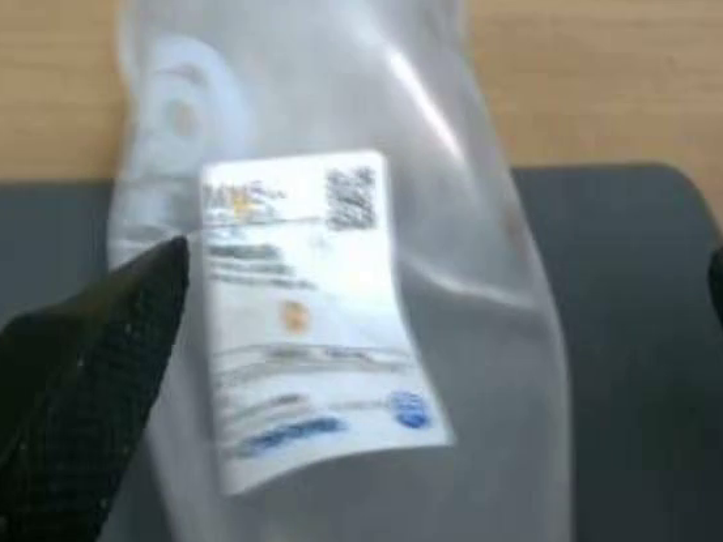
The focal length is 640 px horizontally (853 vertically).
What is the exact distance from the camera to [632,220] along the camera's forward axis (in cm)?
21.9

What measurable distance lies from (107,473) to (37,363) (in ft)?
0.054

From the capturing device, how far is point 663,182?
0.231m

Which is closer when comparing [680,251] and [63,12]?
[680,251]

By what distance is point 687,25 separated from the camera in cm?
29.3

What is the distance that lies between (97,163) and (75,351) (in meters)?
0.139

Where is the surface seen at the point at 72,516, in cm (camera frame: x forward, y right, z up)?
(8.7, -3.8, -2.4)

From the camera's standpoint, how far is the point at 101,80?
23.7 cm

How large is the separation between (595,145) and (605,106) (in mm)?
22

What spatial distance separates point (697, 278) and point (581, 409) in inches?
2.50

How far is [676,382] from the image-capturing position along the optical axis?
7.35 inches

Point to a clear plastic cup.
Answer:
(326,281)

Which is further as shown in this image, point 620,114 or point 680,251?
point 620,114

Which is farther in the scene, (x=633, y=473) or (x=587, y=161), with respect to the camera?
(x=587, y=161)

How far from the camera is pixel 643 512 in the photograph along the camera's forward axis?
16.6 cm

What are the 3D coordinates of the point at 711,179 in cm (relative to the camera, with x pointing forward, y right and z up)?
(23.7, 13.6, 2.6)

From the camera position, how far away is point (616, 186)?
0.227 meters

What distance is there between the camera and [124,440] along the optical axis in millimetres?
101
